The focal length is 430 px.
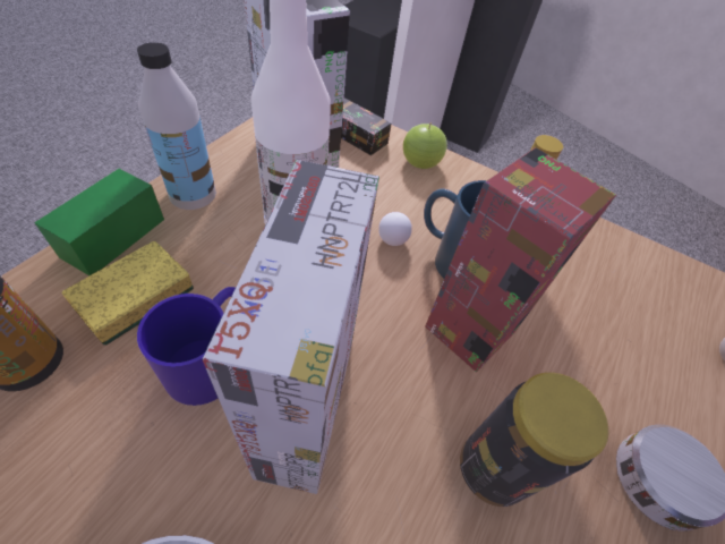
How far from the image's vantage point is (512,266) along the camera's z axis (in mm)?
347

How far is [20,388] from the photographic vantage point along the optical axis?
1.311 feet

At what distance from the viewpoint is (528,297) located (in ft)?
1.151

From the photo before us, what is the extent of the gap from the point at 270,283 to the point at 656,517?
40.1cm

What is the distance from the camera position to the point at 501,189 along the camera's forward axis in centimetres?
32.0

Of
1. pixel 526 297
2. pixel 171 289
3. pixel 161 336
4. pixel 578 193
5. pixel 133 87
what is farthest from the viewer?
pixel 133 87

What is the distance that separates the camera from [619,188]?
2226 mm

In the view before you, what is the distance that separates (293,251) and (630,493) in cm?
38.4

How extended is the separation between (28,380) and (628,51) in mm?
2784

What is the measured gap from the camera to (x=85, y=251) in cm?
46.3

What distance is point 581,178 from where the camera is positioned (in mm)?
339

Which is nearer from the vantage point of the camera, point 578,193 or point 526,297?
point 578,193

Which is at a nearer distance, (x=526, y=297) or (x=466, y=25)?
(x=526, y=297)

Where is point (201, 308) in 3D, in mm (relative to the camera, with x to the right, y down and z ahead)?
(-151, 34, 402)

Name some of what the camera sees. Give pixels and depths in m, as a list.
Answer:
- ball (394, 229): 0.531 m
- box (295, 324): 0.212 m
- mug (181, 341): 0.434 m

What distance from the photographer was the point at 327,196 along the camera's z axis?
271mm

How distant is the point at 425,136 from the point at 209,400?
1.478ft

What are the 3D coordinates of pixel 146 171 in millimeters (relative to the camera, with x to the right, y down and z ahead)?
(-981, -456, 1953)
